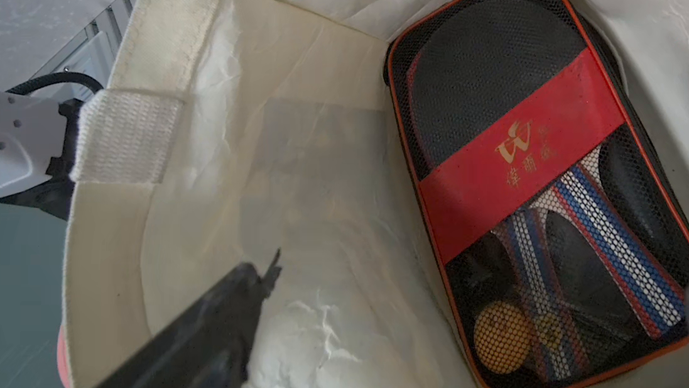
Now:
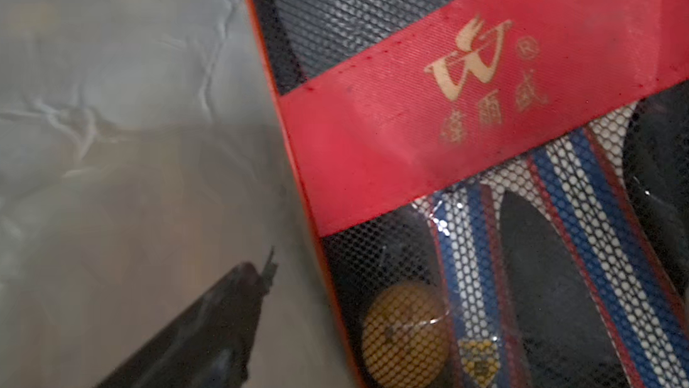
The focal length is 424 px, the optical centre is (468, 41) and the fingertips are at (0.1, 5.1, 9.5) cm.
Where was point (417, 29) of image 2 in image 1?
[488, 131]
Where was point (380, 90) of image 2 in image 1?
[473, 165]
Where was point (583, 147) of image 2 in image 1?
[579, 173]
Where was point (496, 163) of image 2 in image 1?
[537, 191]
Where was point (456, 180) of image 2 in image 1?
[517, 207]
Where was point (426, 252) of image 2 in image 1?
[506, 261]
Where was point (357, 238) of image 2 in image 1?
[467, 258]
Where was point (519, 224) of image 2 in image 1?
[556, 232]
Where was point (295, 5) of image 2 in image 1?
[427, 133]
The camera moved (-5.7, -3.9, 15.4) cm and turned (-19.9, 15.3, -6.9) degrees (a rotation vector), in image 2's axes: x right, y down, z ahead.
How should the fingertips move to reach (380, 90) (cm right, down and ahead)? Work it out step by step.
Same point in image 1: (473, 165)
Lens distortion: small, but non-square pixels can throw off triangulation
Estimated depth: about 14.8 cm
Right of the camera = (x - centre x) * depth / focal length = (380 - 468) * 14.8 / 424 = -3.1 cm
Down from the camera = (y - centre y) * depth / focal length = (90 - 41) * 14.8 / 424 = 1.7 cm
From the fingertips = (right, down, depth) - fingertips = (-3.1, 1.7, 14.8) - (0.1, 5.1, 9.5) = (-3.2, -3.4, 5.3) cm
If I closed now, would that point be between the fingertips? no
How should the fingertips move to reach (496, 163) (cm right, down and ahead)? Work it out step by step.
Same point in image 1: (537, 191)
Lens distortion: small, but non-square pixels can throw off triangulation
Estimated depth: about 15.1 cm
Right of the camera: about 1.0 cm
Down from the camera: about 4.1 cm
From the fingertips = (right, down, depth) - fingertips = (1.0, 4.1, 15.1) - (0.1, 5.1, 9.5) = (0.9, -1.0, 5.6) cm
If I closed now, would that point be between the fingertips? no
